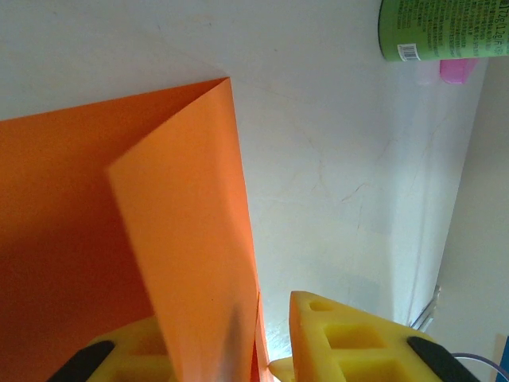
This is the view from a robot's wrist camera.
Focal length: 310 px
Would a 8 cm advance of the TCP along its approach vector fall short of the can near (x=442, y=28)? -> yes
How much lateral travel brings the tool tip in line with the can near (x=442, y=28)? -> 10.7 cm to the right
